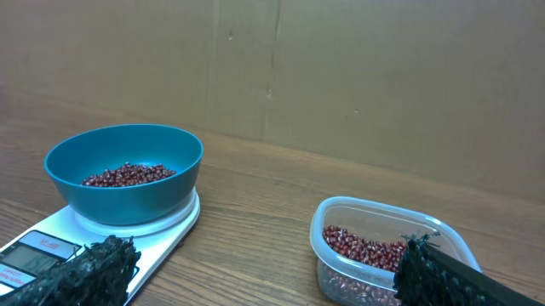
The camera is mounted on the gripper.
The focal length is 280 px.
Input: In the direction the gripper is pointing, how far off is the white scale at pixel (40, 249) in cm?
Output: 14.2
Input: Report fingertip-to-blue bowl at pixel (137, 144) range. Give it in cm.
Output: 36.5
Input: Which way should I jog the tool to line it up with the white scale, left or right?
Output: left
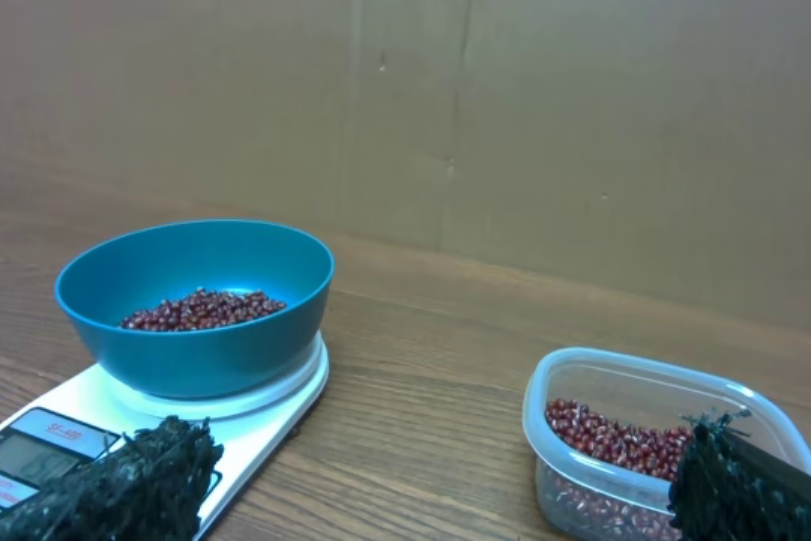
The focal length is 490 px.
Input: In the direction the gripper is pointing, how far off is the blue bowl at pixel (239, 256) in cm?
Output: 30.0
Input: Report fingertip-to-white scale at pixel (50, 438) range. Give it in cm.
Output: 31.2
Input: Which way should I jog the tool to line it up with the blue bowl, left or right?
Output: left
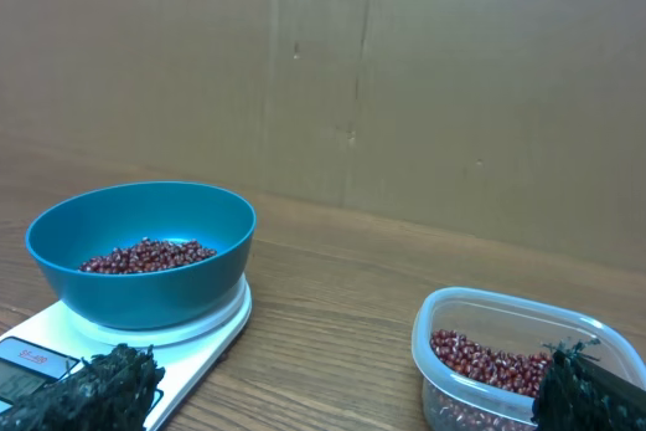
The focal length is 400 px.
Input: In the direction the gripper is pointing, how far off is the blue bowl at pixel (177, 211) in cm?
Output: 30.0
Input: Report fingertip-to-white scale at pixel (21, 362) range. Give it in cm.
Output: 31.2
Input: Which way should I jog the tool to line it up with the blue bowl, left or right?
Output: left
